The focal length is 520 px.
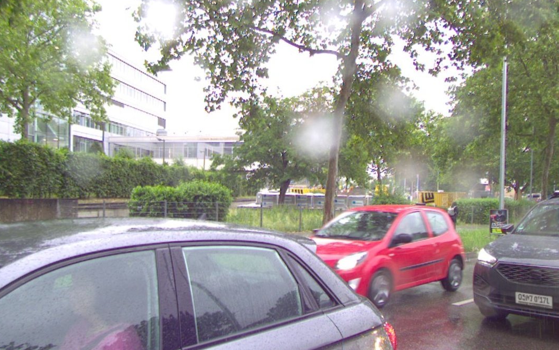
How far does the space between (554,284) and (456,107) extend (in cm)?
2130

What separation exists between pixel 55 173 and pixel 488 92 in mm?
18923

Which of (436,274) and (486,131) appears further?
(486,131)

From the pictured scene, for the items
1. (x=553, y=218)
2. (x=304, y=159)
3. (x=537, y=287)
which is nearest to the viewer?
(x=537, y=287)

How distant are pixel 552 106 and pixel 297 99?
1514cm

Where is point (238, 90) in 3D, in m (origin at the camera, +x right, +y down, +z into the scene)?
(-1.07, -2.03, 13.13)

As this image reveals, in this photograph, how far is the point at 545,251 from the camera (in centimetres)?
618

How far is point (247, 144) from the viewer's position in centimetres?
3330

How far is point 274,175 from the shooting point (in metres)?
35.9

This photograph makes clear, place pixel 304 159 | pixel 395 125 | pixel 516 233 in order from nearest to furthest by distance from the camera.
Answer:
1. pixel 516 233
2. pixel 395 125
3. pixel 304 159

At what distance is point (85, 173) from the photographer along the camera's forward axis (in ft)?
68.4

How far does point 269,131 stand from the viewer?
33717 millimetres

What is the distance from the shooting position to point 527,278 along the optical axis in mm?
6325

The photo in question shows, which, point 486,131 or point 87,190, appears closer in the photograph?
point 87,190

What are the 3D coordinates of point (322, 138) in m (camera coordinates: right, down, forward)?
(1.49, -1.25, 19.12)

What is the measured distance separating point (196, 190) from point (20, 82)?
11.7 meters

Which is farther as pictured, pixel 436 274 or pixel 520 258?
pixel 436 274

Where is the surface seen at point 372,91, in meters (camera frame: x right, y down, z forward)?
(2.71, -2.38, 15.98)

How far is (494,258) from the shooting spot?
22.1ft

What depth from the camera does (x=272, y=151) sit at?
33184mm

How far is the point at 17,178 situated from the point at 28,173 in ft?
1.51

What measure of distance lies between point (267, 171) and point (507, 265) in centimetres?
3119

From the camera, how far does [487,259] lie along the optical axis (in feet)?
22.2
